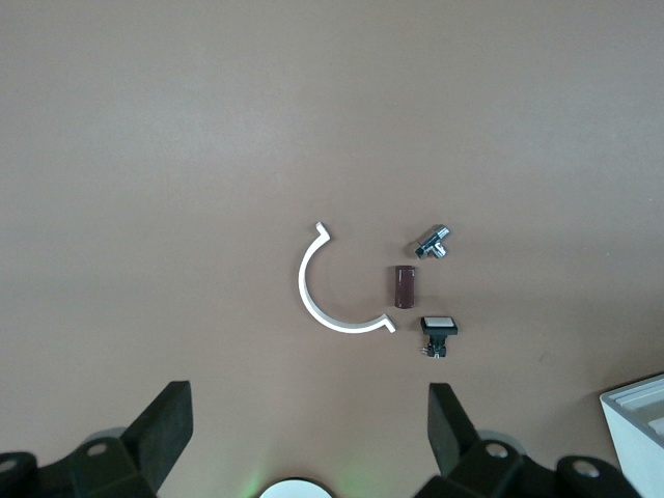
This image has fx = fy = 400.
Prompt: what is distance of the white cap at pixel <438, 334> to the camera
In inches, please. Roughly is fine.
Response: 24 inches

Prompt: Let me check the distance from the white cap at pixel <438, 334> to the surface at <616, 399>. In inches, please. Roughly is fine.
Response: 12 inches

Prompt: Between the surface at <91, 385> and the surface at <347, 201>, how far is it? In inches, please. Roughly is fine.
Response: 21 inches

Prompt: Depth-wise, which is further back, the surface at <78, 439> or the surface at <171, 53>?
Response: The surface at <78, 439>

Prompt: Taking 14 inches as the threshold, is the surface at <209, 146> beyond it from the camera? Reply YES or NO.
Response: YES

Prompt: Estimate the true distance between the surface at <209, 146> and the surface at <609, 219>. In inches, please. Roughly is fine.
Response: 24 inches

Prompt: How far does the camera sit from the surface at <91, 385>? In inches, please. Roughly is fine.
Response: 26 inches

